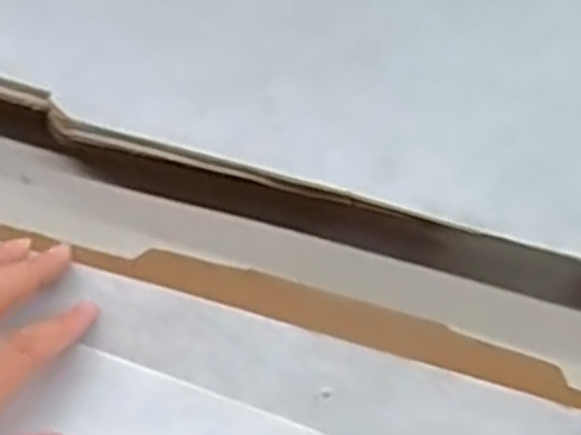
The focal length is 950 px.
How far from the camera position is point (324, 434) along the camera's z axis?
0.412m

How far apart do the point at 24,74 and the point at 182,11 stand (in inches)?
3.18

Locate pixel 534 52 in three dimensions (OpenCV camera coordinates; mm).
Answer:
(117, -79, 444)

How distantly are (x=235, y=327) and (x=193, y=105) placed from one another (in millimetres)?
106

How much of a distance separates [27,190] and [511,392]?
24.3 cm

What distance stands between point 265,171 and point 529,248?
0.125 metres

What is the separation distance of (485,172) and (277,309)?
0.115 m

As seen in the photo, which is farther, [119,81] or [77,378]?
[119,81]

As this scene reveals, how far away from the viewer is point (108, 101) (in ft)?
1.505

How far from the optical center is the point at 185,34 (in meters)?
0.467

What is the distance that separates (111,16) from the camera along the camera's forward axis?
1.549 ft

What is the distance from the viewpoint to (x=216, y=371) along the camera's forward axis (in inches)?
16.73

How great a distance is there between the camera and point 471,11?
456mm

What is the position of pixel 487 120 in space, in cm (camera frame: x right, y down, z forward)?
(9.2, -4.5, 43.4)

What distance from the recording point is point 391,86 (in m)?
0.444

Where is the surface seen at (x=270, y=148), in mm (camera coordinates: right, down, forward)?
(-9, -32, 438)

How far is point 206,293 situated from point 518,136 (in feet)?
0.533

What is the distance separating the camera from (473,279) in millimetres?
428

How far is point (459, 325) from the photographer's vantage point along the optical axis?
42.9 centimetres
